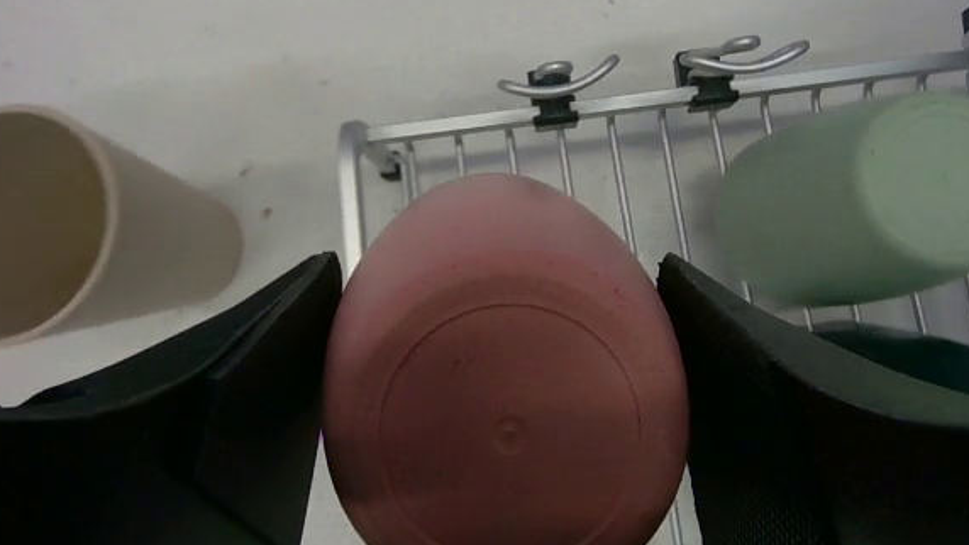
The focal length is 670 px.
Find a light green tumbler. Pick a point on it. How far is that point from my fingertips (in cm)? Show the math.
Where the fingertips would meet: at (496, 260), depth ≈ 14.9 cm
Light green tumbler: at (871, 195), depth ≈ 19.1 cm
Ahead = object depth − fingertip depth = 19.1 − 14.9 = 4.2 cm
Right of the fingertips ≈ 10.8 cm
Down from the fingertips ≈ -1.3 cm
Distance = √(ahead² + right² + down²) = √(4.2² + 10.8² + (-1.3)²) = 11.7 cm
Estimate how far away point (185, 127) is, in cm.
37.3
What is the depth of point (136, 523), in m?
0.07
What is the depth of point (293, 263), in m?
0.35
